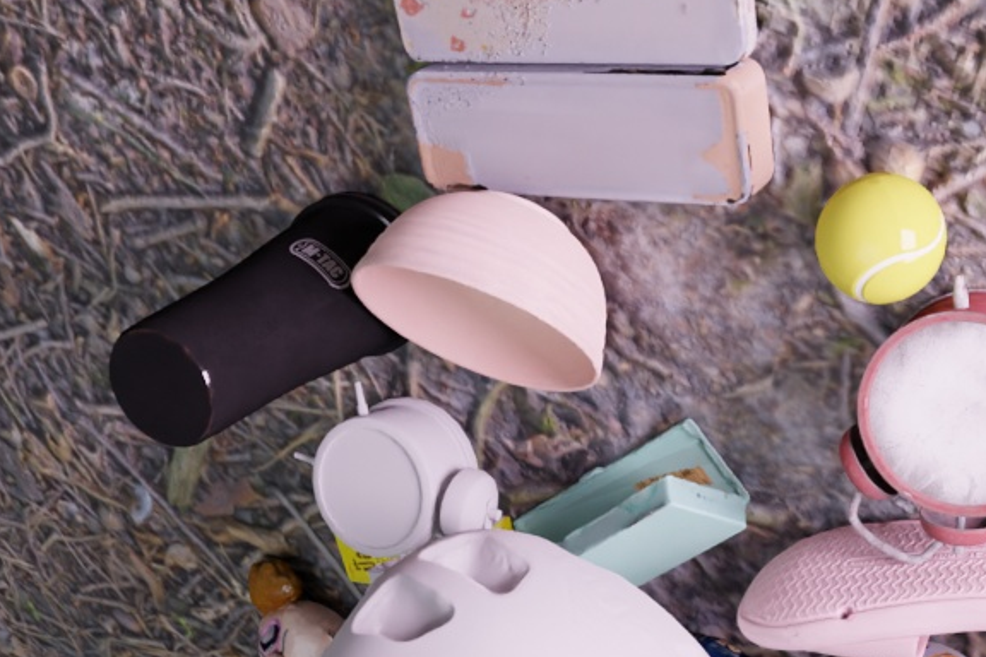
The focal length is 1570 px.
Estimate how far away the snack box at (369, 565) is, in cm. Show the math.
Edges: (335, 550), (513, 527)
Actual span parallel to the image plane ≈ 12.8 cm
Span in the image = √((513 − 335)² + (550 − 527)²) = 179 px
Distance = focal length × actual span ÷ span in the image = 1570 × 12.8 ÷ 179 = 112.3 cm
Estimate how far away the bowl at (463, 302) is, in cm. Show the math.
Edges: (353, 290), (605, 291)
Actual span parallel to the image plane ≈ 14.5 cm
Span in the image = √((605 − 353)² + (291 − 290)²) = 252 px
Distance = focal length × actual span ÷ span in the image = 1570 × 14.5 ÷ 252 = 90.3 cm
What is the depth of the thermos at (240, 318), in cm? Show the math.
Edges: (111, 350), (399, 212)
Actual span parallel to the image plane ≈ 19.1 cm
Span in the image = √((399 − 111)² + (350 − 212)²) = 319 px
Distance = focal length × actual span ÷ span in the image = 1570 × 19.1 ÷ 319 = 94.0 cm
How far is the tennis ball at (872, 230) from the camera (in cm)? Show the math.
Edges: (814, 238), (947, 238)
Actual span parallel to the image plane ≈ 6.7 cm
Span in the image = 947 − 814 = 133 px
Distance = focal length × actual span ÷ span in the image = 1570 × 6.7 ÷ 133 = 79.1 cm
